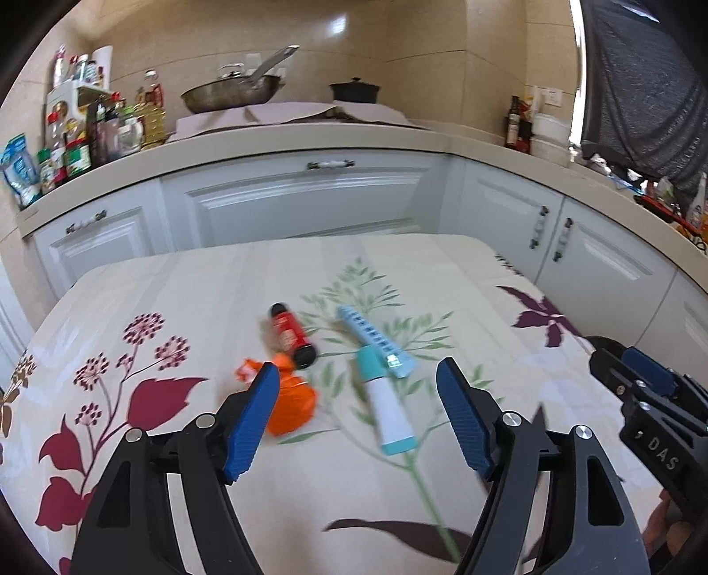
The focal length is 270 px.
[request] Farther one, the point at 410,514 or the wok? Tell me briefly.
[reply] The more distant is the wok.
